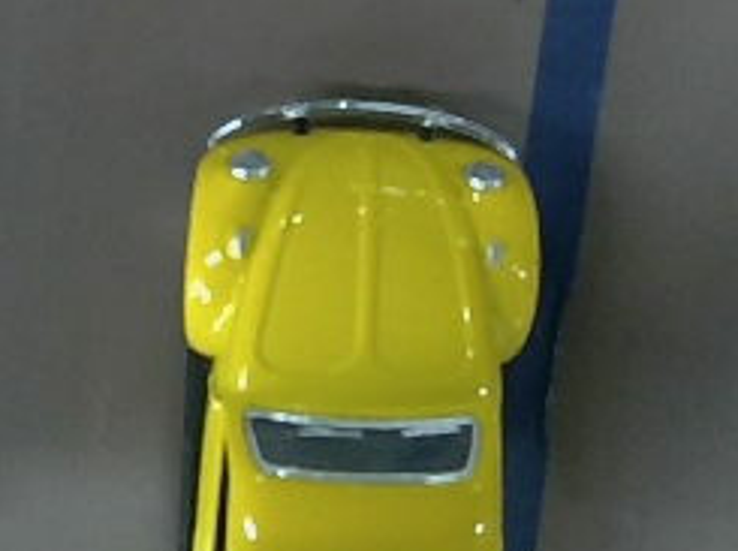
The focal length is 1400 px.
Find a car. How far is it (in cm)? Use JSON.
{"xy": [362, 236], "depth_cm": 17.9}
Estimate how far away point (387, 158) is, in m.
0.184
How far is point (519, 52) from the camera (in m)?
0.202
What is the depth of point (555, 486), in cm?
21.5
